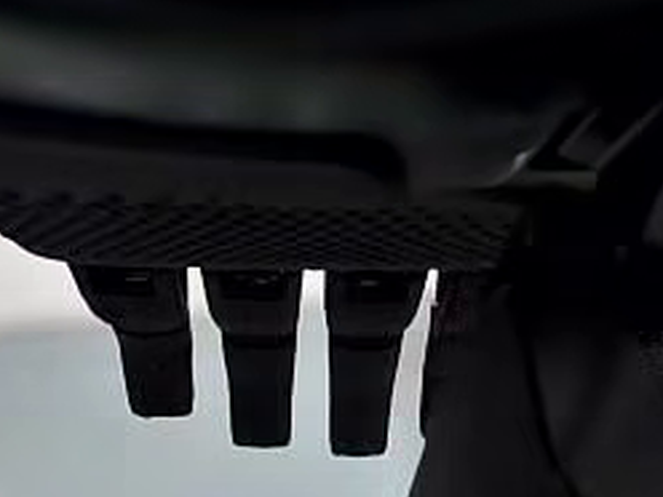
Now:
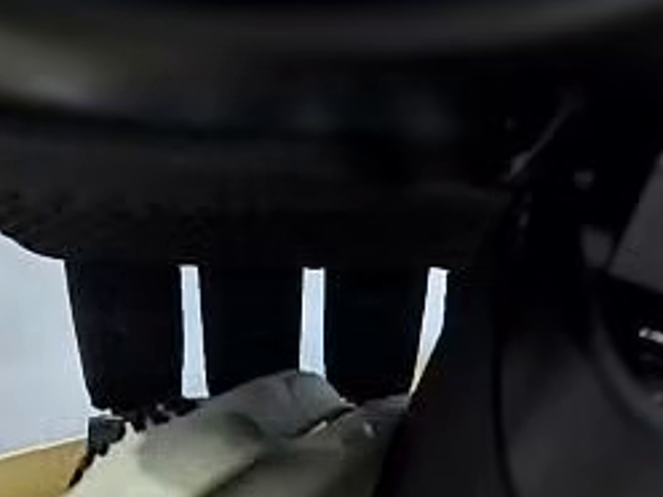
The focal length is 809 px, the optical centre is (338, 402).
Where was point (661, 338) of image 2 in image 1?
on the gripper
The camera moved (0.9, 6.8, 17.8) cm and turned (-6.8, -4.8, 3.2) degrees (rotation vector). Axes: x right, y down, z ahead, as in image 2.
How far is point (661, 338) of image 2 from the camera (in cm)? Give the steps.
In image 1: it moves with the camera, so can't triangulate
Estimated depth ≈ 5.4 cm
